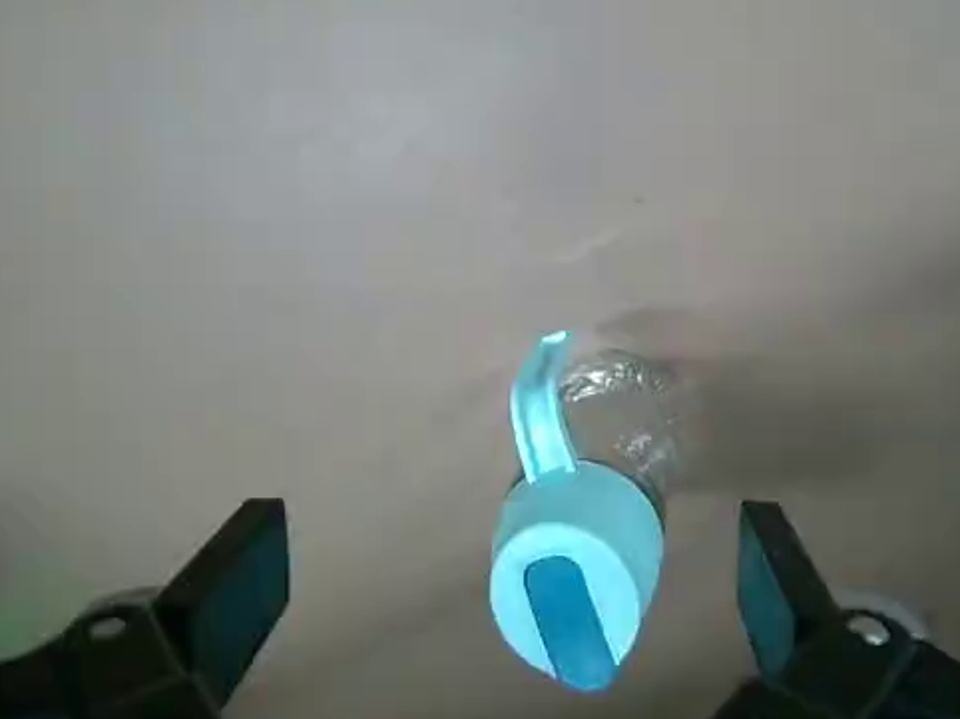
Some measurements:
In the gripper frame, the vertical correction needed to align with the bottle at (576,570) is 0.07 meters down.
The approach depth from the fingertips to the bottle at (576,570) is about 0.10 meters.
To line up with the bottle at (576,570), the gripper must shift right.
